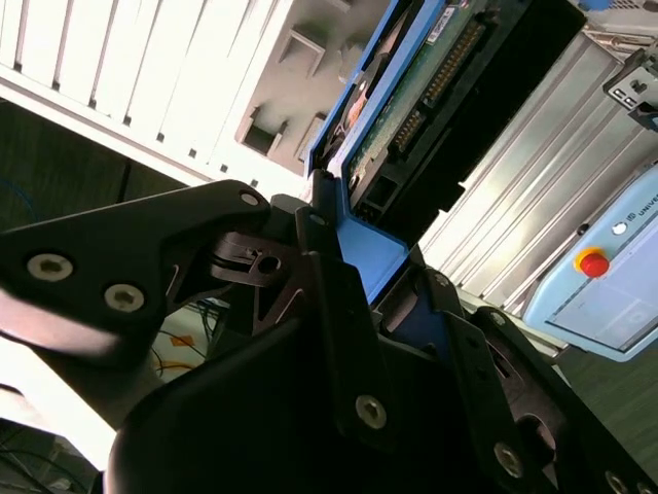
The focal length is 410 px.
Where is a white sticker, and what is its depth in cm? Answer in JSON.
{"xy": [442, 23], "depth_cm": 12.8}
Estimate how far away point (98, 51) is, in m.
0.427
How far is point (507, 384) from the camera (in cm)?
11.2
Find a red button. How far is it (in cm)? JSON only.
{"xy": [594, 265], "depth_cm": 48.3}
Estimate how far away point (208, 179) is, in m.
0.502
